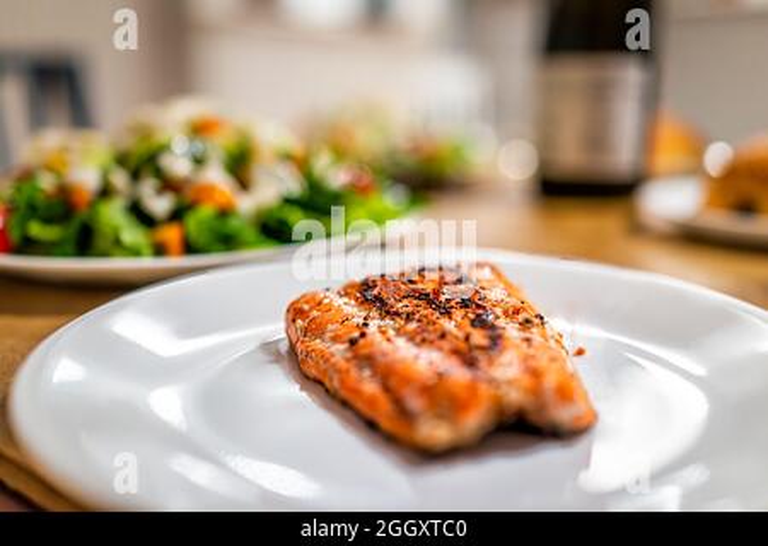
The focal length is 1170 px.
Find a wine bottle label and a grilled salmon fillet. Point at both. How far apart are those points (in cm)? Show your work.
Wine bottle label: at (593, 116), depth ≈ 86.4 cm
Grilled salmon fillet: at (437, 355), depth ≈ 43.4 cm
Difference across the image ≈ 19.8 cm
Depth difference = 86.4 − 43.4 = 43.0 cm
Straight-line distance = √(difference across the image² + depth difference²) = √(19.8² + 43.0²) = 47.3 cm
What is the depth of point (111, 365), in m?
0.45
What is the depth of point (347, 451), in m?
0.41
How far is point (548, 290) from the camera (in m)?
0.54
